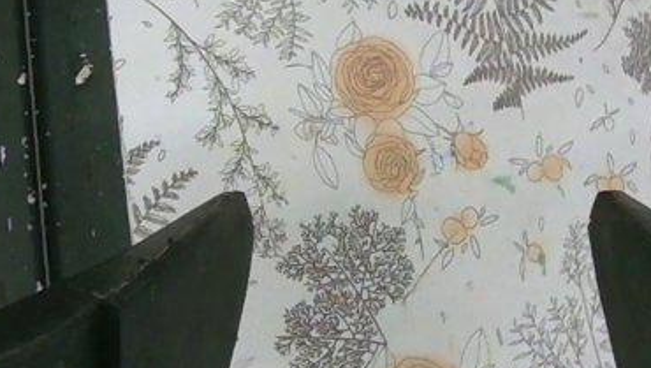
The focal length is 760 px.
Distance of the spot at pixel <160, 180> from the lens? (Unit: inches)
Its depth is about 13.0 in.
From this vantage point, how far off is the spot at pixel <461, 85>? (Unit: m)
Estimated at 0.363 m.
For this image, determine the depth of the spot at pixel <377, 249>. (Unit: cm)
I'd say 34.4 cm.
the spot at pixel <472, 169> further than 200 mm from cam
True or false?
True.
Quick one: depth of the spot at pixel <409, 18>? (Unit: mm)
Estimated at 363 mm.
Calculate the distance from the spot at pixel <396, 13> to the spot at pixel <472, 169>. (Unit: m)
Estimated: 0.084 m.
